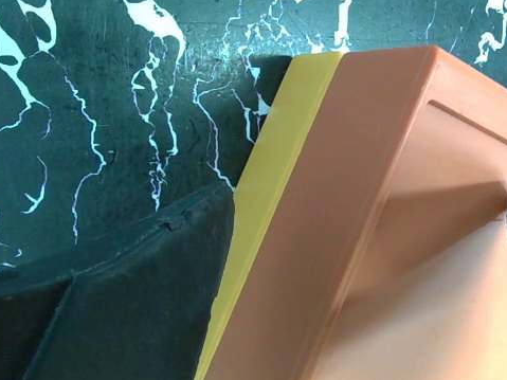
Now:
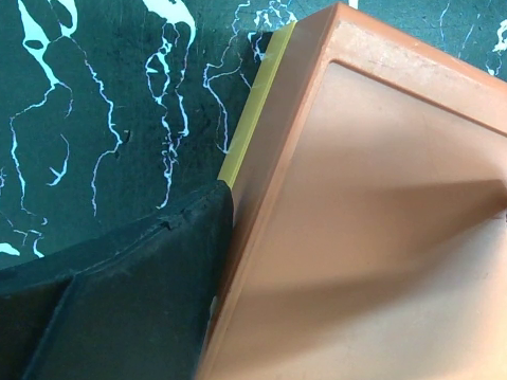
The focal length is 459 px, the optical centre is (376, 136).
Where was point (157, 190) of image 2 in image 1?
[144, 212]
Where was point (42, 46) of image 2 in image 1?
[17, 61]
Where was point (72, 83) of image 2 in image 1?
[50, 101]
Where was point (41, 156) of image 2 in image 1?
[15, 181]
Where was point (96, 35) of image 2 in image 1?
[78, 49]
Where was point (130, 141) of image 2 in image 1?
[115, 162]
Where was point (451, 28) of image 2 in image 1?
[436, 40]
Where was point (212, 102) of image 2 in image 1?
[202, 118]
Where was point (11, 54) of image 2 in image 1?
out of view
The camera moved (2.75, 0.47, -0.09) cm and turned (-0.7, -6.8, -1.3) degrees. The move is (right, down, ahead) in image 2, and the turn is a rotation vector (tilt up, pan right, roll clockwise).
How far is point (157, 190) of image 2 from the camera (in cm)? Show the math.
In image 1: (144, 212)
Lens distortion: small
Without the rotation = (144, 212) rotated by (0.7, 6.8, 1.3) degrees = (208, 198)
Parallax in x = 208 - 157 = 51 px
Pixels from centre = 208 - 376 = -168 px
Depth = (focal length * move right - pixels from centre * move ahead) / parallax = (459 * 2.75 - (-168) * (-0.09)) / 51 = (1262.25 - 15.12) / 51 = 1247.13 / 51 = 24.5 cm
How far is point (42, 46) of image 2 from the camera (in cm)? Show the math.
In image 1: (17, 61)
Lens distortion: too large to triangulate
Estimated depth ~ 22.2 cm
